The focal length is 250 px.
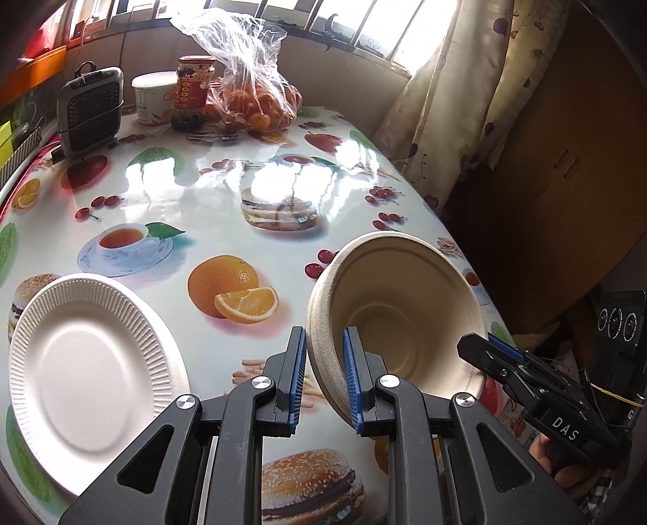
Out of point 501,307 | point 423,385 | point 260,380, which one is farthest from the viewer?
point 501,307

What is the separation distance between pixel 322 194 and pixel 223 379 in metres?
0.27

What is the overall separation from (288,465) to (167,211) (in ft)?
0.87

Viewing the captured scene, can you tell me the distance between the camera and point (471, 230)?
91.3 centimetres

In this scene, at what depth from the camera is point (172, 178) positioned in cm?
25.7

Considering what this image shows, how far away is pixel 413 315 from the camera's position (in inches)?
7.18

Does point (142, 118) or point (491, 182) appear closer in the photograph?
point (142, 118)

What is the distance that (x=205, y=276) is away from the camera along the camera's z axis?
20.4 centimetres

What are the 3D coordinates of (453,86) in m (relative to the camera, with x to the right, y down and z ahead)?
(0.322, -0.452, 0.417)

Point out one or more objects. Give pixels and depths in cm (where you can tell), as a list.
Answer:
- white plate (92, 375)
- tilted beige bowl (400, 307): 18.3 cm
- table (202, 194): 26.0 cm
- jar (193, 93): 28.2 cm

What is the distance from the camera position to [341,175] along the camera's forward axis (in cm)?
39.0

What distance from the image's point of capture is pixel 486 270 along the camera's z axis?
86.7cm

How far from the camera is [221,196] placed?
0.881ft

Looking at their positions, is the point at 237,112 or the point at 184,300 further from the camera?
the point at 237,112

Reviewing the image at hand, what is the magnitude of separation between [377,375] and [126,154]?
0.41m

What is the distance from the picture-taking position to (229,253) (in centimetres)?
22.7

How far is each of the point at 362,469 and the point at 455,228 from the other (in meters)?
1.05

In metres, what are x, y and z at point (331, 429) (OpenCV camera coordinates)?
(0.008, 0.124, 0.165)
